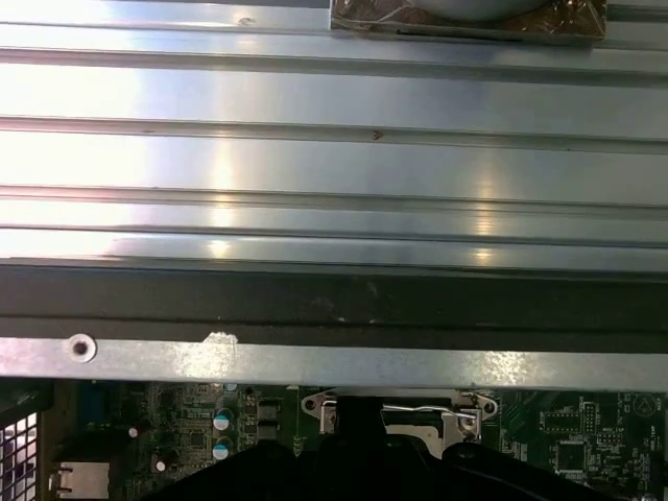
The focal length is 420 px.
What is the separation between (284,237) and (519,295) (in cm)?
19.2

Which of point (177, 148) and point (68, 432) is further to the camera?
point (177, 148)

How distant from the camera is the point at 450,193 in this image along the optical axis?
9.87 inches

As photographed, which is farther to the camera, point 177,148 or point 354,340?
point 177,148

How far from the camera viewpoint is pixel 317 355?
0.068 meters

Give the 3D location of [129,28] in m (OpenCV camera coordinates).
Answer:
(-0.118, -0.132, 0.239)

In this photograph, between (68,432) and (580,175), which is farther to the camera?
(580,175)

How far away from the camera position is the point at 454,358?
68 mm

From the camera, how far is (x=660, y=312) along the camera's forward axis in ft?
0.224

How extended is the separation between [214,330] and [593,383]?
0.209 feet

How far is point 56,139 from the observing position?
0.788ft

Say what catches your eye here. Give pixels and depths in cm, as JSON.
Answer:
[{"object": "socket", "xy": [397, 416], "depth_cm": 21.1}]

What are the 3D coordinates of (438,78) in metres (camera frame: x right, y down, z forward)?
(0.064, -0.105, 0.244)

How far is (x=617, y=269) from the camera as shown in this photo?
0.818ft

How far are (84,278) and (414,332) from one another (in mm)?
54

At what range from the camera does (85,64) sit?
0.239 m

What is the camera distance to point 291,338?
0.068 m

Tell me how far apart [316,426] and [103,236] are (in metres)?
0.165
